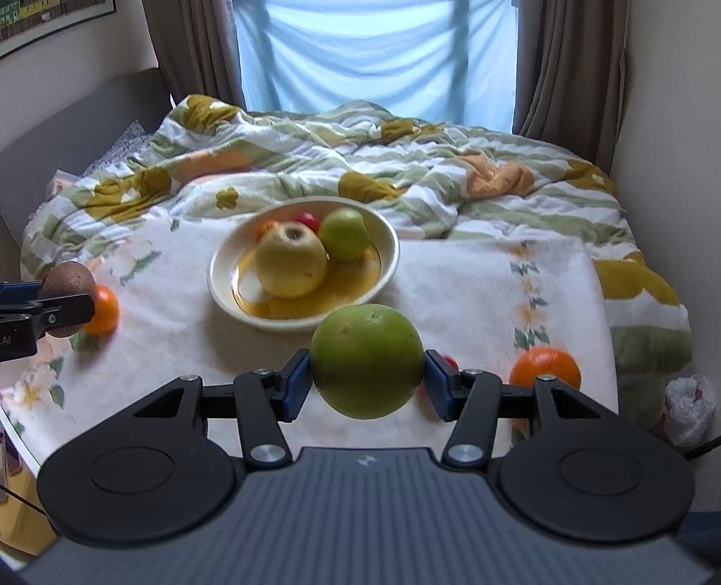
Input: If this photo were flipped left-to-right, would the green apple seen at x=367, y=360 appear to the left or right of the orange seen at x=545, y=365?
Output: Right.
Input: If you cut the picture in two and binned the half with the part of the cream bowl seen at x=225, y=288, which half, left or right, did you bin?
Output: Left.
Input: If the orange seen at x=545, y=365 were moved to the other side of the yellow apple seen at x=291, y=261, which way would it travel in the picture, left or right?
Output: Left.
